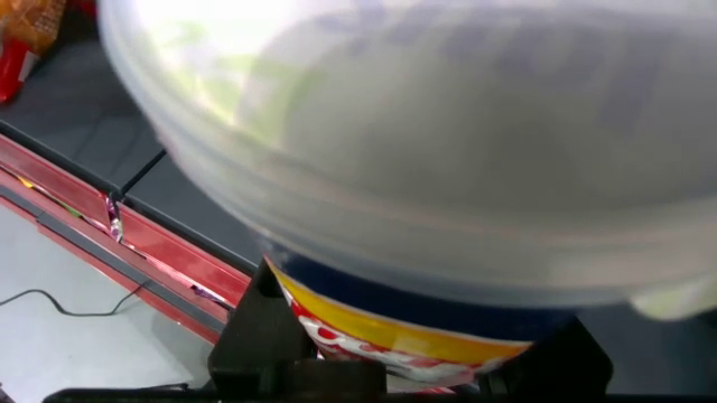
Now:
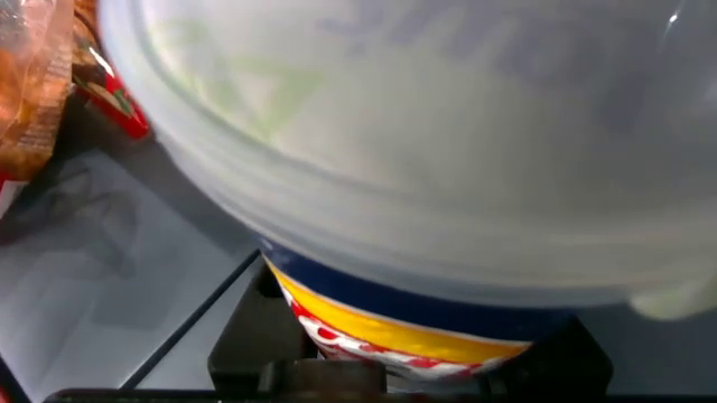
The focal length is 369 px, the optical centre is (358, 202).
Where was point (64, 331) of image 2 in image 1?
[106, 135]
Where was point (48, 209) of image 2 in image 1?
[67, 75]
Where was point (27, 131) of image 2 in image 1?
[45, 16]
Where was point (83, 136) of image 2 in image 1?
[79, 31]
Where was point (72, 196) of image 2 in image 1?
[84, 67]
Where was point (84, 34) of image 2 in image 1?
out of view
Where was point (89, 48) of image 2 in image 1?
out of view
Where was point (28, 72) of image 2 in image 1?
out of view
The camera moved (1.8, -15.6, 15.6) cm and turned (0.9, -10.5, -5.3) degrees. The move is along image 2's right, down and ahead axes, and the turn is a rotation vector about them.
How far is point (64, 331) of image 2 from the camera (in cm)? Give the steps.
Match in image 1: (106, 135)
Lens distortion: small
With the camera's turn undone = (106, 135) rotated by (-0.9, 10.5, 5.3) degrees = (202, 129)
Shift in y = 129 - 331 = -202 px
Pixels from centre = 129 - 202 = -73 px
Depth = (focal length × move down - pixels from centre × move ahead) / shift = (369 × (-15.6) - (-73) × 15.6) / (-202) = (-5756.4 - (-1138.8)) / (-202) = -4617.6 / (-202) = 22.9 cm
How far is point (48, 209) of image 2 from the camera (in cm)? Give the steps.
Match in image 1: (67, 75)
Lens distortion: small
With the camera's turn undone = (67, 75) rotated by (-0.9, 10.5, 5.3) degrees = (176, 75)
Shift in y = 75 - 209 = -134 px
Pixels from centre = 75 - 202 = -127 px
Depth = (focal length × move down - pixels from centre × move ahead) / shift = (369 × (-15.6) - (-127) × 15.6) / (-134) = (-5756.4 - (-1981.2)) / (-134) = -3775.2 / (-134) = 28.2 cm
